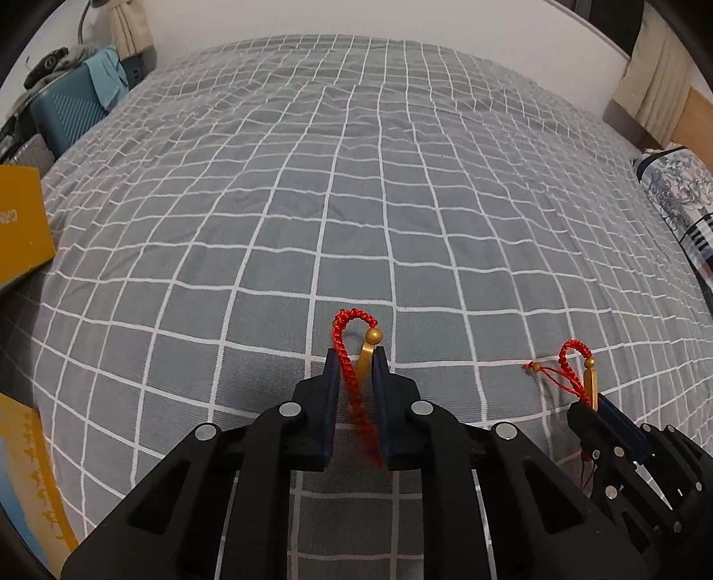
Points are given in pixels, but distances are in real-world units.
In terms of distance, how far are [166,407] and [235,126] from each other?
0.37 m

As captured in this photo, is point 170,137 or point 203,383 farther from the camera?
point 170,137

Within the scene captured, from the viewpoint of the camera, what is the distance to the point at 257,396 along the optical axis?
127 millimetres

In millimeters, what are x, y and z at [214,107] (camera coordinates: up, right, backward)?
(333, -251, -360)

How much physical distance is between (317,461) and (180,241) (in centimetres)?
19.2

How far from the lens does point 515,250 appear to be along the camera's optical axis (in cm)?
20.5

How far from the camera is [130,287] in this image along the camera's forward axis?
0.15 meters

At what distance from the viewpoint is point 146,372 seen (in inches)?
4.86

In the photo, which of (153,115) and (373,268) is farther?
(153,115)

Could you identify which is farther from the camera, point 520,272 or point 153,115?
point 153,115

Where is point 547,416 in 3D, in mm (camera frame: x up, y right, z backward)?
(-77, 121, -127)

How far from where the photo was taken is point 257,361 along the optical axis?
0.452 ft

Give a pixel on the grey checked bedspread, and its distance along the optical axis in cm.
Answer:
[356,214], 21.4 cm

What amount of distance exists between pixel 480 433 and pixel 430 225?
0.579ft

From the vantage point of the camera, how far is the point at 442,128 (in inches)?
13.60

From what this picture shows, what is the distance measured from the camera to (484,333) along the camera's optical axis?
157 mm

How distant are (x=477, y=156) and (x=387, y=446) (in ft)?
1.20

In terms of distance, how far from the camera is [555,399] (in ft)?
0.44

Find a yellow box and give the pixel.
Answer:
(20,228)
